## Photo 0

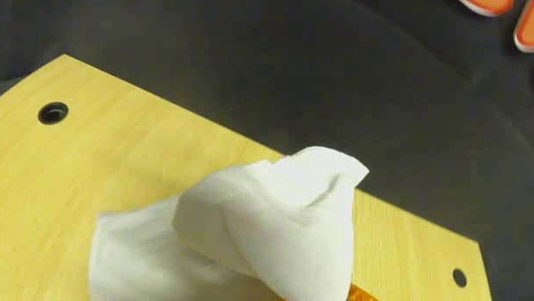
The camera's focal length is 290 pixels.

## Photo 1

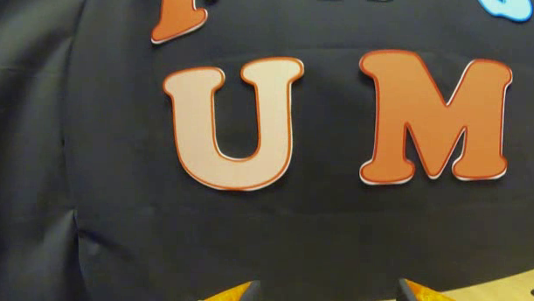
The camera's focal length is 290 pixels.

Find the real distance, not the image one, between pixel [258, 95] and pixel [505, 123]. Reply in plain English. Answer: approx 485 mm
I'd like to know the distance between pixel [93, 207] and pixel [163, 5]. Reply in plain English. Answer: It comes to 588 mm.
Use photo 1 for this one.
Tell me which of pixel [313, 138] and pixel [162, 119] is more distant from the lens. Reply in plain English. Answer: Pixel [162, 119].
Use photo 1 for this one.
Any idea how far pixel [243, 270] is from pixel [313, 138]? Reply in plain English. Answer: It comes to 379 mm.
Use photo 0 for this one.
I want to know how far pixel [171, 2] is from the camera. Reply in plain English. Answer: The camera is 306 mm from pixel [171, 2].
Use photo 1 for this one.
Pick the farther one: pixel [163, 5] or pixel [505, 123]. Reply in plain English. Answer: Pixel [163, 5], it's more distant.
